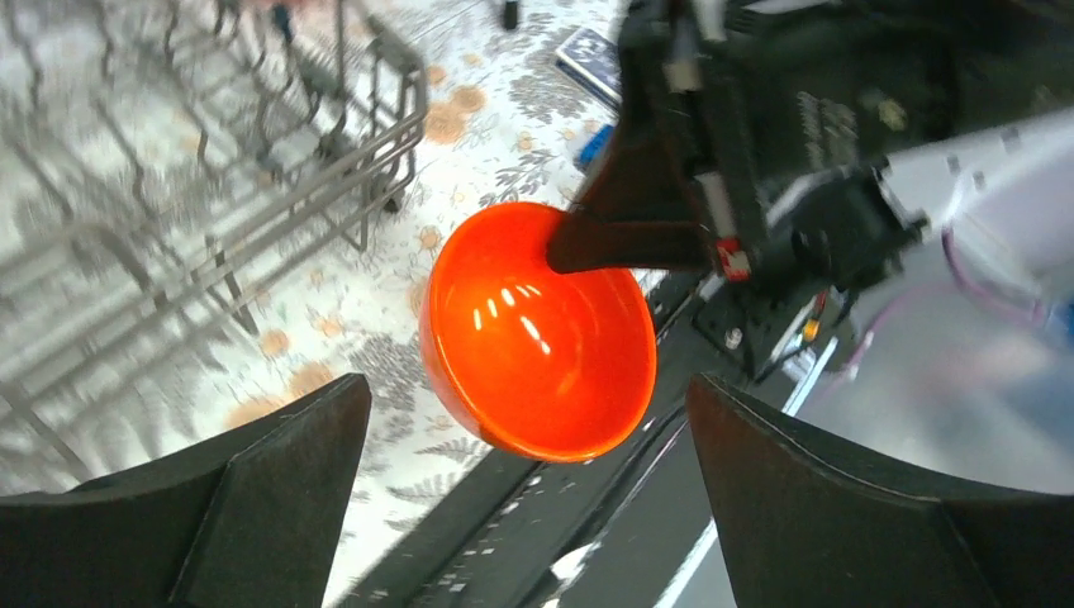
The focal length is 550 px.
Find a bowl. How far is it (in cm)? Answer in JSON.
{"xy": [538, 338], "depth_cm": 26.2}
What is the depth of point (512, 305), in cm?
26.2
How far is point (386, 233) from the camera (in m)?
0.425
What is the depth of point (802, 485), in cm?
8.6
